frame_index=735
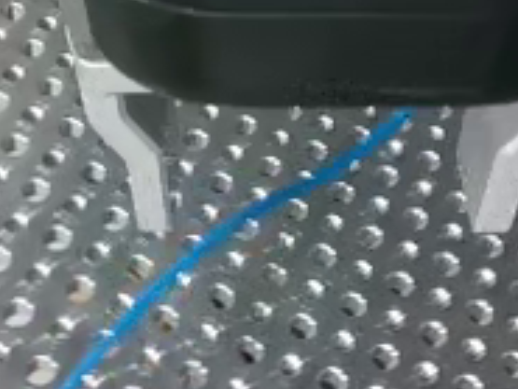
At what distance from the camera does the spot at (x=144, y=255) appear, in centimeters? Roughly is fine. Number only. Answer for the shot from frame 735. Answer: 28
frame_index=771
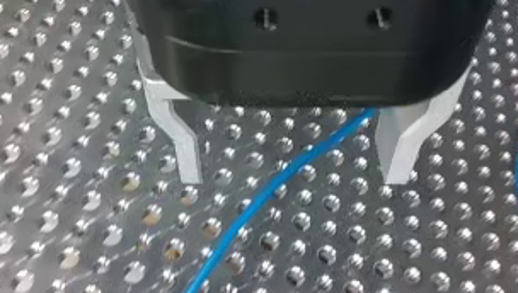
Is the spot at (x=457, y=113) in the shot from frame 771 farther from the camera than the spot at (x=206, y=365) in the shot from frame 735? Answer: Yes
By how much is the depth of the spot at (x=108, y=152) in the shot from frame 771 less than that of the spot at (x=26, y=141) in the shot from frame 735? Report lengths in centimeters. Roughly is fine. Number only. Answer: 5
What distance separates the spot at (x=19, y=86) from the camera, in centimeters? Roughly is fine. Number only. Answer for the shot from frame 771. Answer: 26
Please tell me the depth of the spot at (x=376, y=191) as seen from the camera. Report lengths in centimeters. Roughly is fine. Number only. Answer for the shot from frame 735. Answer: 31
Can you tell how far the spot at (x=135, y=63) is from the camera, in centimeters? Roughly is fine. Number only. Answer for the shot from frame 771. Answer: 28
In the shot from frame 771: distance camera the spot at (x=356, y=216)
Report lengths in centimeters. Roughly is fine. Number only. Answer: 26
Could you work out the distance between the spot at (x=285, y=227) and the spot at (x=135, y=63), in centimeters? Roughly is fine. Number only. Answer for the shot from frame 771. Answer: 12
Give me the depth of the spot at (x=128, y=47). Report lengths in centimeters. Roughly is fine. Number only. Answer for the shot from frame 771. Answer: 29
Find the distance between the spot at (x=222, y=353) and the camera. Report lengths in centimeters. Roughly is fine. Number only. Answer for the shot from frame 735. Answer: 27
